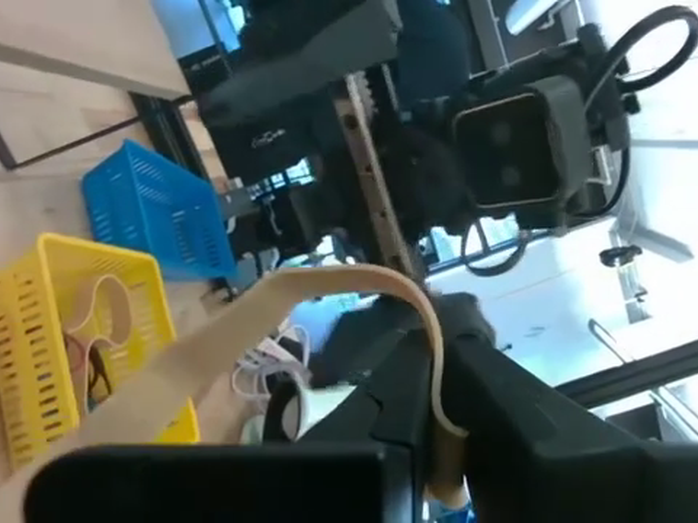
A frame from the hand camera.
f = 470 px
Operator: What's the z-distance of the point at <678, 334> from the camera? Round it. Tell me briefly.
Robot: Roughly 347 cm from the viewpoint.
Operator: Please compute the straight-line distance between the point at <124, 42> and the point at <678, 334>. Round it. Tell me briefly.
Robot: Straight line: 427 cm.
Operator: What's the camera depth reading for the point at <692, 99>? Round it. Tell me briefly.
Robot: 290 cm.
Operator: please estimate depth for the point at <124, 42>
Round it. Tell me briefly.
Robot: 28 cm, roughly.
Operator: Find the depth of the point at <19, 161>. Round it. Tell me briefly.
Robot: 38 cm, roughly.
